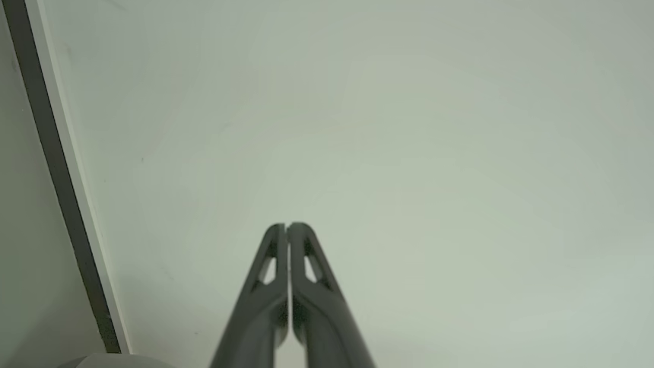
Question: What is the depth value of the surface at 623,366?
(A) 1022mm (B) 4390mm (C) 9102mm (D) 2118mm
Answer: A

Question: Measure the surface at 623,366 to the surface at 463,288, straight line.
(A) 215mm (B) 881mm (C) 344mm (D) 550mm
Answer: D

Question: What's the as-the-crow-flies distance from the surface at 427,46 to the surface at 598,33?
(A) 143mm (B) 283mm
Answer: B

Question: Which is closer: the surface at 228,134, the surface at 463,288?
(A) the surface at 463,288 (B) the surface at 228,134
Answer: B

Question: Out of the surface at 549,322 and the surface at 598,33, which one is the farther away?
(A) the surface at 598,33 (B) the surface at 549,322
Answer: B

